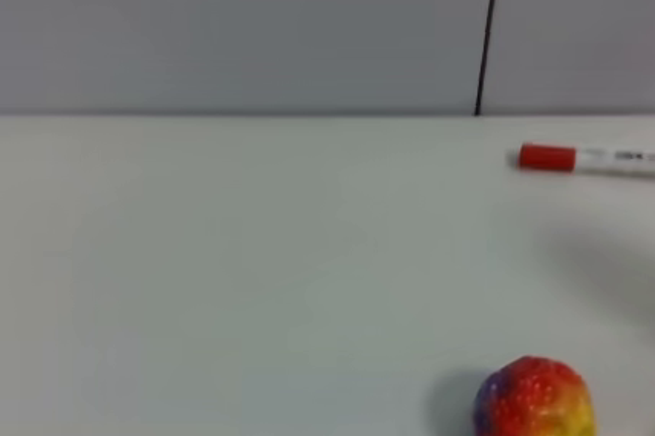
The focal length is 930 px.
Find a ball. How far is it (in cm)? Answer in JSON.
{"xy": [534, 415], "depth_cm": 48.3}
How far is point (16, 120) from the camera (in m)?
0.692
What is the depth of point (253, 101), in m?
0.692
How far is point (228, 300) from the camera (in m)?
0.598
